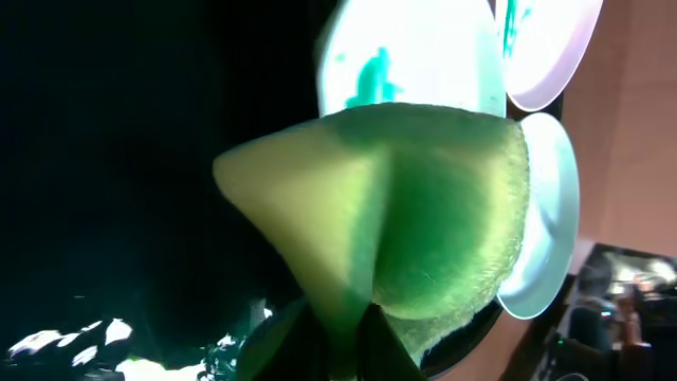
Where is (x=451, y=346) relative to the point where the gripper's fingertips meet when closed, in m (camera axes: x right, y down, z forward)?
(0.085, 0.086, 0.168)

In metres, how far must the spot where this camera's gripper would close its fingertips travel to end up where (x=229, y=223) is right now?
0.06

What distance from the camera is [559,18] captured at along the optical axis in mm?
308

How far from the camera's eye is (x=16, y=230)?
3.46 inches

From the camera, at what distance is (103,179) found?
0.10 meters

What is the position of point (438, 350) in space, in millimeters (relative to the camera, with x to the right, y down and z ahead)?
(71, 117, 250)

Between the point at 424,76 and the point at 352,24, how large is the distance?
0.07m

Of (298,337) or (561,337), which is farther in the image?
(561,337)

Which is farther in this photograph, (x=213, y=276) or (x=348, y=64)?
(x=348, y=64)

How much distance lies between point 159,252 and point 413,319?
8.4 cm

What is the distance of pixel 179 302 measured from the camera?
121mm

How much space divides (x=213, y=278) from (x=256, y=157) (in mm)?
71

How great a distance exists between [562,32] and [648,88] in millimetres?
639

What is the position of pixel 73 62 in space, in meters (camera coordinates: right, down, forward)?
(-0.072, -0.034, 0.091)

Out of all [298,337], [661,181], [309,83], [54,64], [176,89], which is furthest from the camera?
[661,181]

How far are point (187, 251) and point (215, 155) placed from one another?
0.116 feet

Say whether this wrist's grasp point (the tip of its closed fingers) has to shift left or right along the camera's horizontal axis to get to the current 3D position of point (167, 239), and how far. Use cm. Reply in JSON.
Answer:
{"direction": "left", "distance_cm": 5.7}

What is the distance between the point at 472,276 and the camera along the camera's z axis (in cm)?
9.0

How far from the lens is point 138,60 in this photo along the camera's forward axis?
0.333ft

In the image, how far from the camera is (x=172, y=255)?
117 mm

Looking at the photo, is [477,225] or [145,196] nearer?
[477,225]

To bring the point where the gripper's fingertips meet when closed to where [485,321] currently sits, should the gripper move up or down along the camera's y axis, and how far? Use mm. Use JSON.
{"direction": "down", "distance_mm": 79}

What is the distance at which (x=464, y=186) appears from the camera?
0.08 metres

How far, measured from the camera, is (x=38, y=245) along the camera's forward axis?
92 mm

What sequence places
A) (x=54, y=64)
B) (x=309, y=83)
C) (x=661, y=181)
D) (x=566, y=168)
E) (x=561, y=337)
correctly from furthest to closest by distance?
1. (x=661, y=181)
2. (x=561, y=337)
3. (x=566, y=168)
4. (x=309, y=83)
5. (x=54, y=64)

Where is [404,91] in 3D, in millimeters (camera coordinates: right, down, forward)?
(35, -54, 187)

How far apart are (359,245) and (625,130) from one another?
980mm
